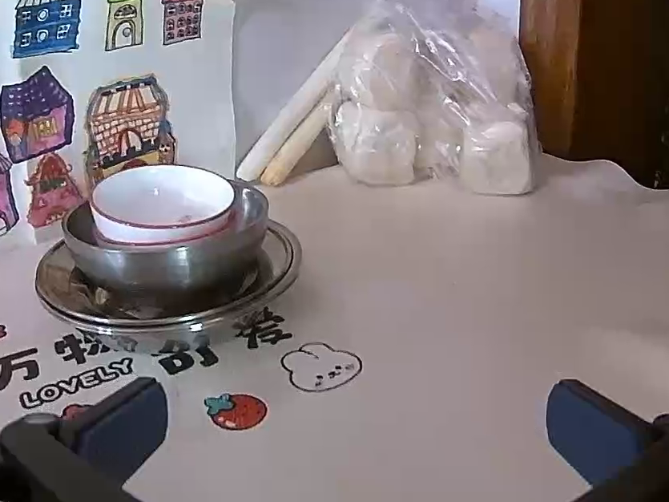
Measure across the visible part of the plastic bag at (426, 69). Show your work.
Physical span ≈ 18.2 cm
Opposite edges: (338, 62), (528, 78)
Apparent span = sqrt((528 - 338)^2 + (78 - 62)^2) = 191 px
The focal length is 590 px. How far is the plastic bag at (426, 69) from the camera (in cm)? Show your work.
Distance = focal length * physical span / apparent span = 590 * 18.2 / 191 = 56.2 cm
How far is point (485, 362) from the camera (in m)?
0.314
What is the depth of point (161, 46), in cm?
46.3
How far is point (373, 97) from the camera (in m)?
0.527
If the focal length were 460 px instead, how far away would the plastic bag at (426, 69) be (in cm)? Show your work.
Distance = focal length * physical span / apparent span = 460 * 18.2 / 191 = 43.8 cm
